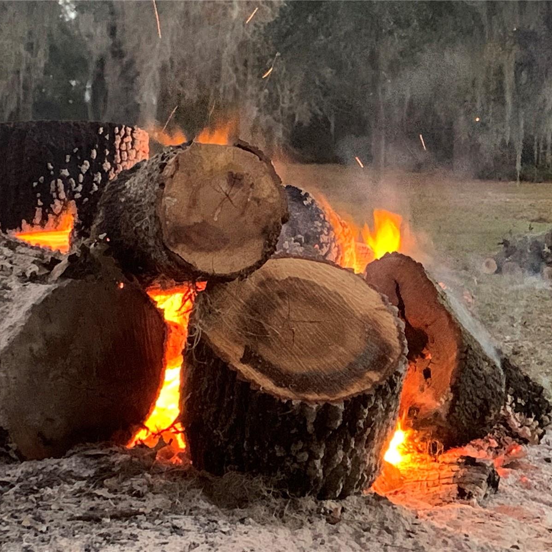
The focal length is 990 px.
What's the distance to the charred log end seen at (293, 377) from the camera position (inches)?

82.5 inches.

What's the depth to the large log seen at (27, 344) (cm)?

216.8 centimeters.

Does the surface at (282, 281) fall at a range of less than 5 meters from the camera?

Yes.

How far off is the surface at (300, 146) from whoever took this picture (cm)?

250.4 centimeters.

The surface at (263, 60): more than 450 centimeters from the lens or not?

No.

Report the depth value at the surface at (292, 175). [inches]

99.5 inches.

